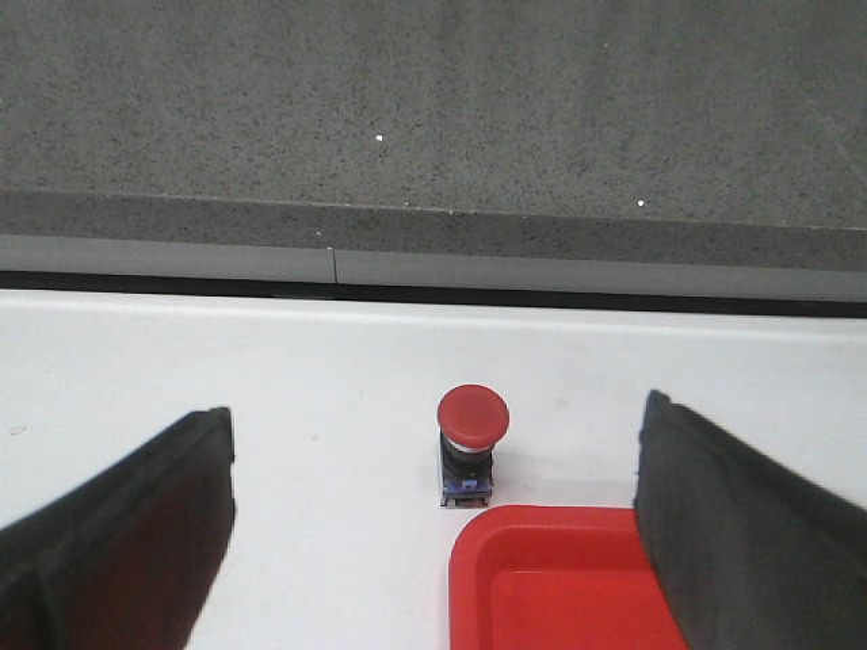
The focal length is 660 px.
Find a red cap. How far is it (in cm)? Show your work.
Pixel: (470, 413)
Endpoints: (438, 417), (508, 417)
Span in pixels = 508 − 438 = 70 px
Real span ≈ 3.8 cm
Depth = focal length × real span ÷ span in pixels = 660 × 3.8 ÷ 70 = 35.8 cm
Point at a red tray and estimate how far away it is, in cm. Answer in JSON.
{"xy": [543, 578], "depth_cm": 37.0}
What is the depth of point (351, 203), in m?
0.436
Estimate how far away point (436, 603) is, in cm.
36.0
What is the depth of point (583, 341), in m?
0.493
